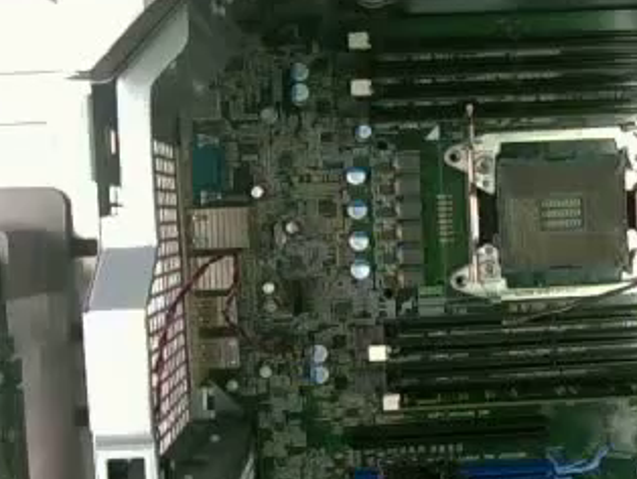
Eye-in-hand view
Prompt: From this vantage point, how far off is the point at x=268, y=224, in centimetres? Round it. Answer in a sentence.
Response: The point at x=268, y=224 is at a depth of 36 cm.

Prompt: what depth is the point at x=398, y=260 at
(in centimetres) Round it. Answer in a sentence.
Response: Along the camera's viewing axis, the point at x=398, y=260 is 36 cm out.

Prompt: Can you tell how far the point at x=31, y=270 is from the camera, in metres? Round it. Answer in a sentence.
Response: Along the camera's viewing axis, the point at x=31, y=270 is 0.36 m out.

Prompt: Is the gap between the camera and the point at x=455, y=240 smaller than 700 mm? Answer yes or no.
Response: yes

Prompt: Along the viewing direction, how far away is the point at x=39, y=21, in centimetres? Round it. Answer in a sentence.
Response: Relative to the camera, the point at x=39, y=21 sits at a depth of 38 cm.

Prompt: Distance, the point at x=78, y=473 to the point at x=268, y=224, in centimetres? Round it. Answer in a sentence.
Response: The real-world distance between the point at x=78, y=473 and the point at x=268, y=224 is approximately 15 cm.

